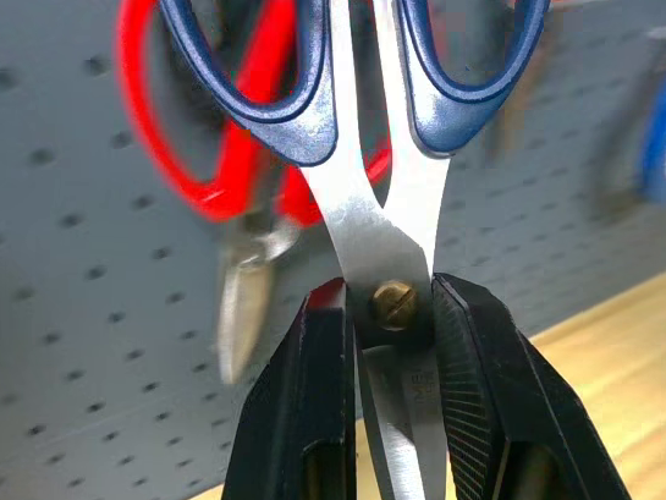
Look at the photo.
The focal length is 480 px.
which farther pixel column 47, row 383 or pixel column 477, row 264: pixel column 477, row 264
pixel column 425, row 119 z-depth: 8.5 centimeters
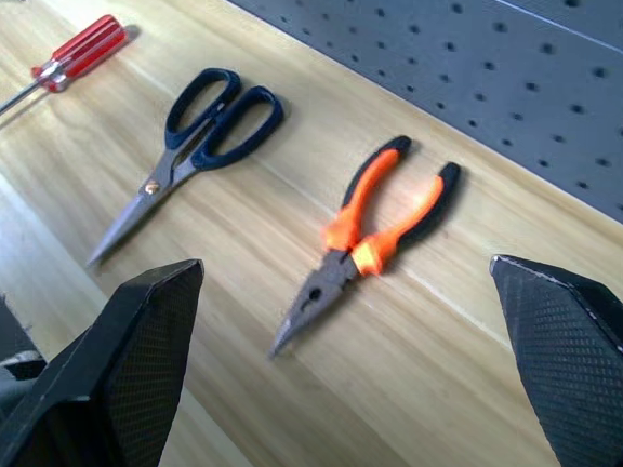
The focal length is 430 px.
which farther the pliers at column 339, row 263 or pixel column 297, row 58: pixel column 297, row 58
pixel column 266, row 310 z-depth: 25.2 centimeters
